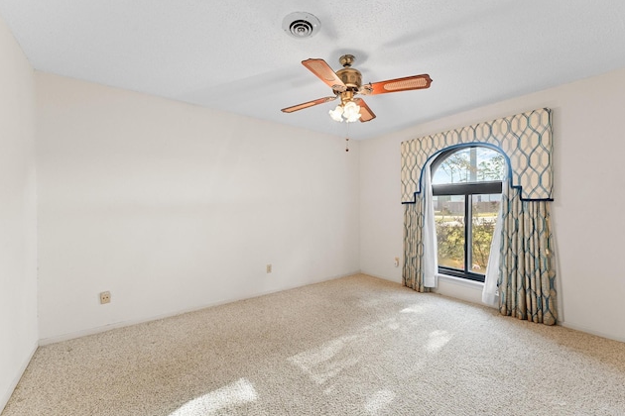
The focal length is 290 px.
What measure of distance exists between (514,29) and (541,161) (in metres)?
1.47

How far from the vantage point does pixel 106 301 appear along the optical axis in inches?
104

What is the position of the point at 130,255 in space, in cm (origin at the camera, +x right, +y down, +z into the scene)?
(-175, 45, 279)

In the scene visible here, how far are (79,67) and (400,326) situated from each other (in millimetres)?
3520

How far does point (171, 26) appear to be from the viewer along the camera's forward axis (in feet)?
5.86

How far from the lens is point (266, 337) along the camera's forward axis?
2528mm

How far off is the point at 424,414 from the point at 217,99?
3100 mm

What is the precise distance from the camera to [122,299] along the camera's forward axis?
108 inches

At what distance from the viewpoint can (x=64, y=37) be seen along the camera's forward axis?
1906mm

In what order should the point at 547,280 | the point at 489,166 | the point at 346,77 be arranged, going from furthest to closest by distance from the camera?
the point at 489,166 > the point at 547,280 > the point at 346,77

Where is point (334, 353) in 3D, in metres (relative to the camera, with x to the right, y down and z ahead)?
(0.17, 1.13, 2.24)

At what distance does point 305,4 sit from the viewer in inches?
62.3

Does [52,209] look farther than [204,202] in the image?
No

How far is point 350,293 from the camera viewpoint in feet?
12.2

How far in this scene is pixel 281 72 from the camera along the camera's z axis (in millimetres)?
2375

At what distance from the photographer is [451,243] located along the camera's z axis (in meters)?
3.82

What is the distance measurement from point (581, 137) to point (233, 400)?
3.46 meters

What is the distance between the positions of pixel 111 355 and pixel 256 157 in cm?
240

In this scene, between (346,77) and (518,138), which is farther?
(518,138)

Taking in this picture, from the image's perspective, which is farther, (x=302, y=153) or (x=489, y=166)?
(x=302, y=153)

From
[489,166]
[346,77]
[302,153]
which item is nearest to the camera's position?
[346,77]

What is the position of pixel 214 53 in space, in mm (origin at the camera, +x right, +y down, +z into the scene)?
(-710, -1123, 2105)

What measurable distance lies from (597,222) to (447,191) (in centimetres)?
152
